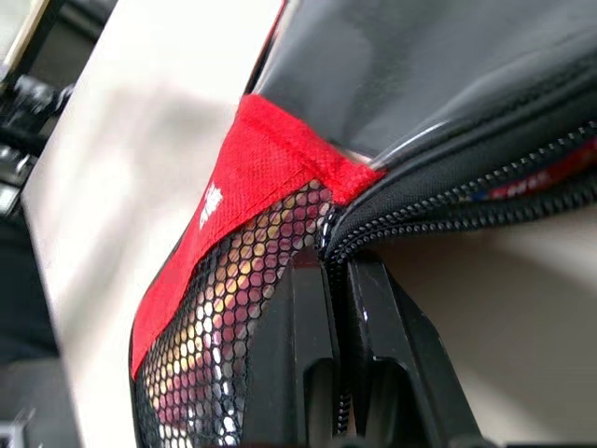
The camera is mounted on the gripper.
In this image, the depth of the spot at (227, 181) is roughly 11.6 centimetres.
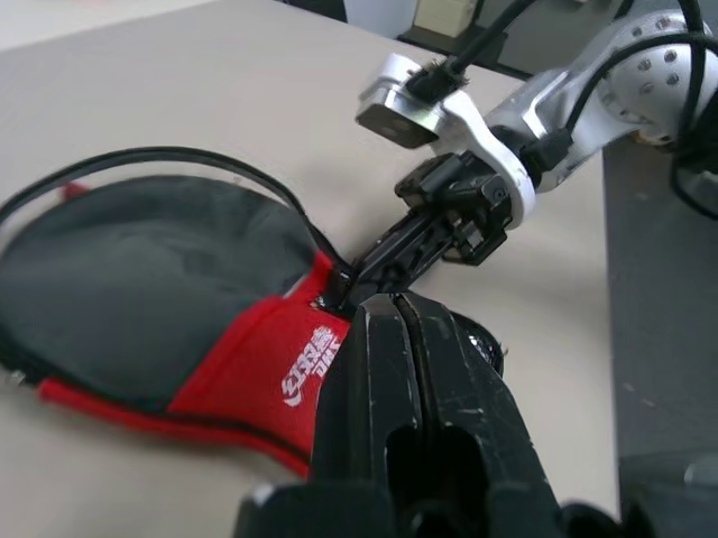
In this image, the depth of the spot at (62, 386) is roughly 18.7 centimetres.
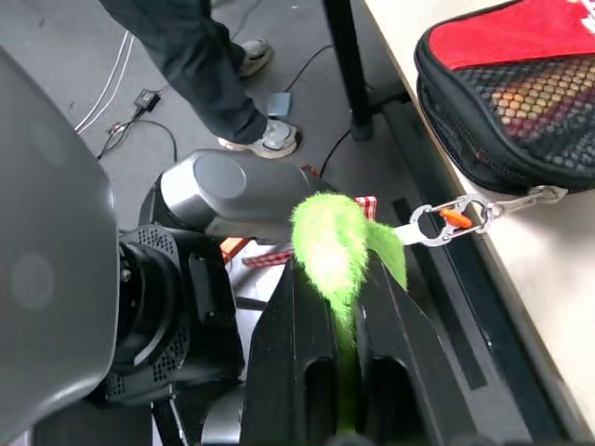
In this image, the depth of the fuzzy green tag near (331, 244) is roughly 7.5 centimetres.
